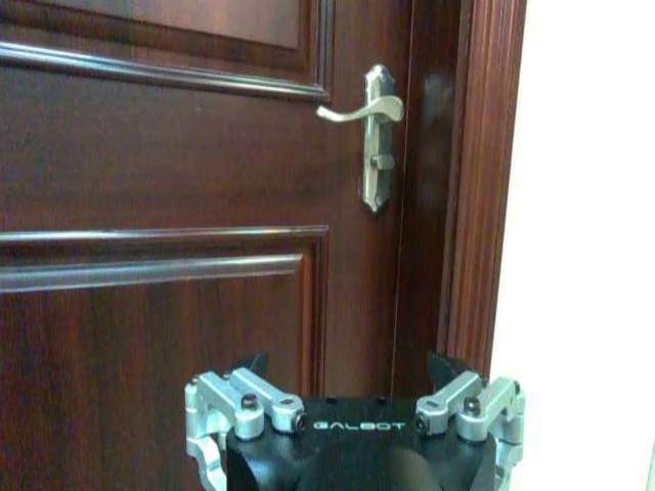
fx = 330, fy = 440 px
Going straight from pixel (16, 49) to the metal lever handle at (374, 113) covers 38.1 cm.
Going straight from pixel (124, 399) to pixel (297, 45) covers 40.4 cm.
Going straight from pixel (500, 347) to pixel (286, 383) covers 32.7 cm.
